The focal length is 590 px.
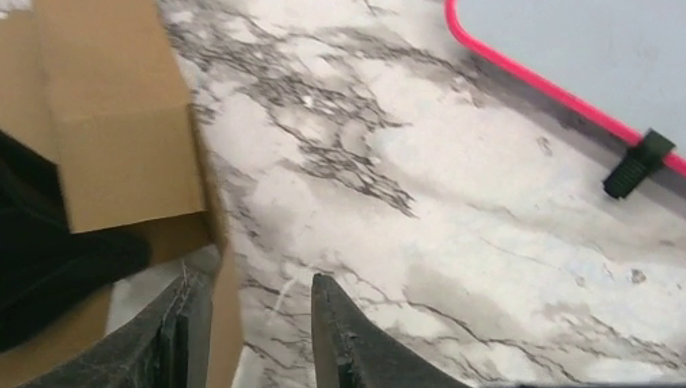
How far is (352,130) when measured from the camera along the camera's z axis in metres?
0.322

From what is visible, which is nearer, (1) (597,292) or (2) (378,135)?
(1) (597,292)

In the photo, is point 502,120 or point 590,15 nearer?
point 590,15

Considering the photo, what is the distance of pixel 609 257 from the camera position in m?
0.281

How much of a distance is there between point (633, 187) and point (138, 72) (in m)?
0.220

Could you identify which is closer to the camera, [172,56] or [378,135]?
[172,56]

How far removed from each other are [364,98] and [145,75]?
150 mm

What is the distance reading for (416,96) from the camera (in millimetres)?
336

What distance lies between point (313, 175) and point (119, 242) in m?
0.106

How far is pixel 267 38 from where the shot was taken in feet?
1.190

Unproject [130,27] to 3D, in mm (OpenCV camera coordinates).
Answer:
(-84, -66, 226)

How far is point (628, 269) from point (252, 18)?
0.837 feet

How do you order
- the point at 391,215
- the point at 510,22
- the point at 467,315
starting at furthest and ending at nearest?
the point at 510,22 → the point at 391,215 → the point at 467,315

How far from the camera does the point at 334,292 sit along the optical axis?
125 mm

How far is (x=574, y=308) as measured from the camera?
26.6 cm

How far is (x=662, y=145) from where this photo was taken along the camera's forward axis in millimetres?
271

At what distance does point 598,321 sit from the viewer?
264 millimetres

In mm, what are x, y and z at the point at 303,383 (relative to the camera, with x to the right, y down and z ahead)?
(-17, 80, 245)

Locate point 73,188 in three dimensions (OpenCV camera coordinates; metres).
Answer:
(-0.091, -0.002, 0.189)

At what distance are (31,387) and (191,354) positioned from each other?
0.036 m

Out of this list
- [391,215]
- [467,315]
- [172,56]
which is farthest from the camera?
[391,215]

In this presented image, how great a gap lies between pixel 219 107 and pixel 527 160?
0.168 m

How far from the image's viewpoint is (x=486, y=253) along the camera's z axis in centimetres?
28.1
